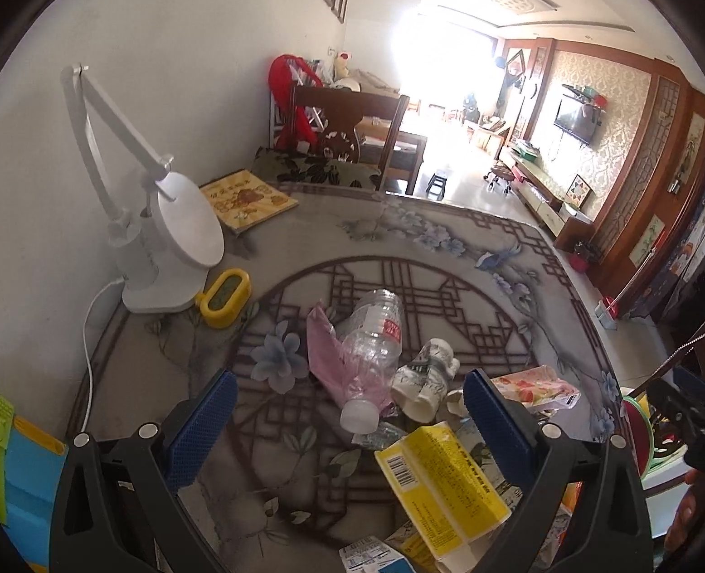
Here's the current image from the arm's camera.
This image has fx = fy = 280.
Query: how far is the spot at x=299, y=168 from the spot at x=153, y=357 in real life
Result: 0.632 metres
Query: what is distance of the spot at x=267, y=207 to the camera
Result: 0.517 metres
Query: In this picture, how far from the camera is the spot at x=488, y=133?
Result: 3.690 metres
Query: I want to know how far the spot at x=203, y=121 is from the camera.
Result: 0.503 metres
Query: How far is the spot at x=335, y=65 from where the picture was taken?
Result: 2.233 metres
